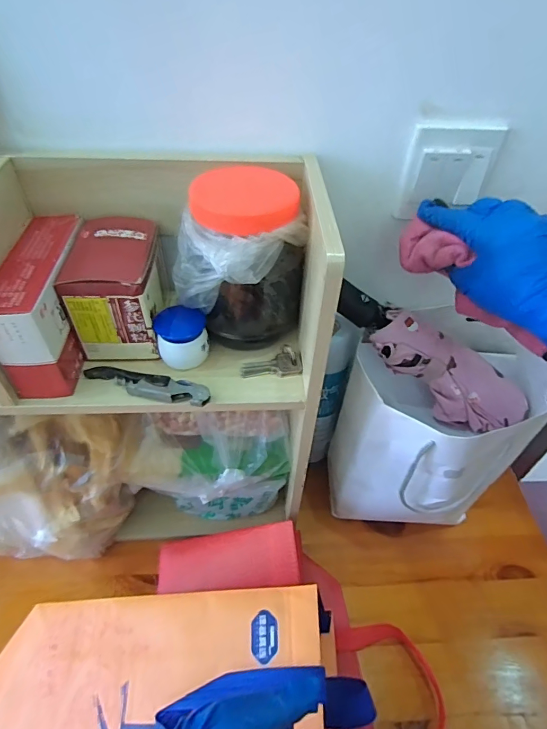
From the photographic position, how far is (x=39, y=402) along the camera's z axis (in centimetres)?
36.8

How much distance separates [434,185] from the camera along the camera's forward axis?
40.3cm

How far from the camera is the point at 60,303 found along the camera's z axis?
0.35m

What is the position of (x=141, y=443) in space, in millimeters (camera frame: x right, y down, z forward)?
(-150, 89, 475)

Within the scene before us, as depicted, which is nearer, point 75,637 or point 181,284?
point 181,284

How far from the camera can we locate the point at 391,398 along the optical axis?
20.08 inches

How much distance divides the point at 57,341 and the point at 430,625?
0.54 m

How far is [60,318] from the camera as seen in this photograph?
0.35m

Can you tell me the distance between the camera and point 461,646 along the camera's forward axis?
0.51m

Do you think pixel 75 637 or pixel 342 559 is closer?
pixel 75 637

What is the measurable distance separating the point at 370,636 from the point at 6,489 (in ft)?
1.47

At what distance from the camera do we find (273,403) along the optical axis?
0.38 m

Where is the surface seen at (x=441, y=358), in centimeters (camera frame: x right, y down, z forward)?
(18.4, -0.6, 46.1)

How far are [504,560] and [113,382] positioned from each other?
0.57 meters

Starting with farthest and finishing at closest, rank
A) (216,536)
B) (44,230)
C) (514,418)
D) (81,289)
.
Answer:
(216,536) → (514,418) → (44,230) → (81,289)

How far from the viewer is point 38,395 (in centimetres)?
36.3

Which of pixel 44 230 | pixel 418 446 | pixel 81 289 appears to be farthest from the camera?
pixel 418 446

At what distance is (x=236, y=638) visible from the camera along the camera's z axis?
1.279ft

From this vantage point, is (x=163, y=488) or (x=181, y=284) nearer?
(x=181, y=284)

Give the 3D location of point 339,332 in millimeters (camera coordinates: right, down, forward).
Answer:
(75, -37, 478)

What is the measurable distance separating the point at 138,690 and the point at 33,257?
404mm

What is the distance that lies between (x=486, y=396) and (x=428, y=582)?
0.874ft

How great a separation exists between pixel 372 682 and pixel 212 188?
55.2 cm
